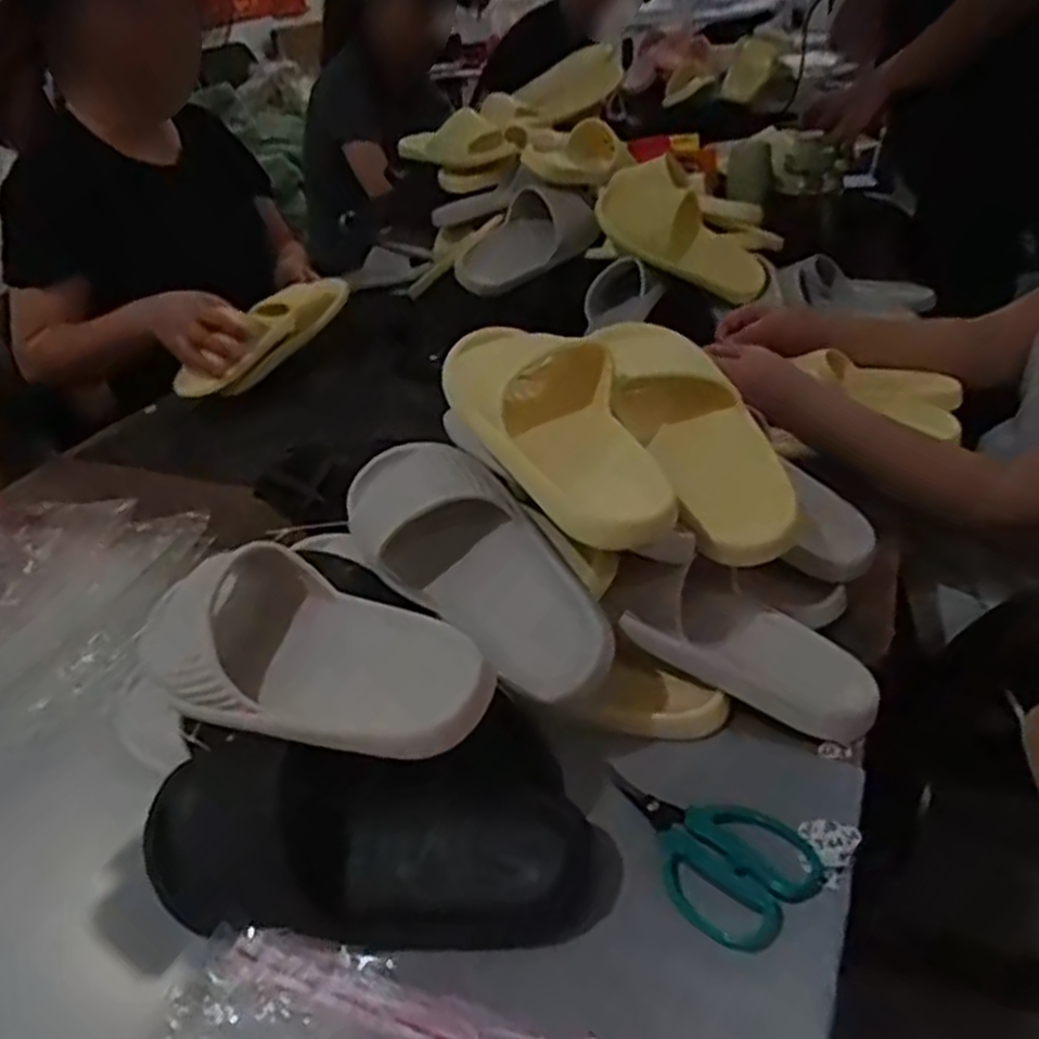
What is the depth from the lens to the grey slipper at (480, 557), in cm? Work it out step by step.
Edge pixels: (369, 462), (607, 675)
Real size across the line of sight ≈ 22.8 cm
Size in pixels = √((607 - 369)² + (675 - 462)²) = 319 px
Focal length ≈ 840 px
Depth = focal length · real size / size in pixels = 840 · 22.8 / 319 = 60.0 cm
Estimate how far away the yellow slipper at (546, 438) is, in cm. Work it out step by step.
Edge pixels: (474, 331), (662, 538)
Real size across the line of sight ≈ 19.5 cm
Size in pixels = √((662 - 474)² + (538 - 331)²) = 280 px
Depth = focal length · real size / size in pixels = 840 · 19.5 / 280 = 58.5 cm
